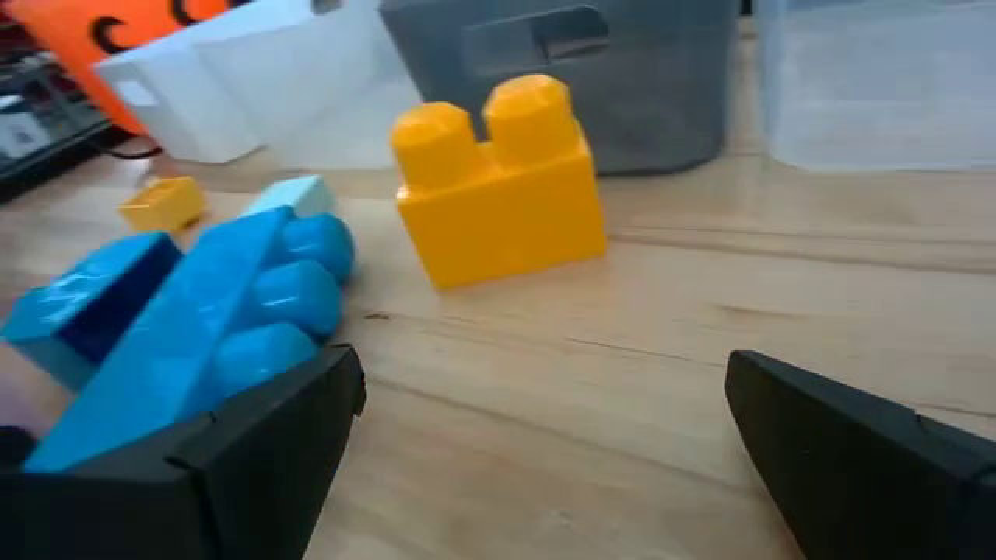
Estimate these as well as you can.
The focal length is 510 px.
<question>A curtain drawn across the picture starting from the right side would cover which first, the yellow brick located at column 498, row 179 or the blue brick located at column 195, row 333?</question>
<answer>the yellow brick</answer>
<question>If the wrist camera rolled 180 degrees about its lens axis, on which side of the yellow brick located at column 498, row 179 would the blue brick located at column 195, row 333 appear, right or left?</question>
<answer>right</answer>
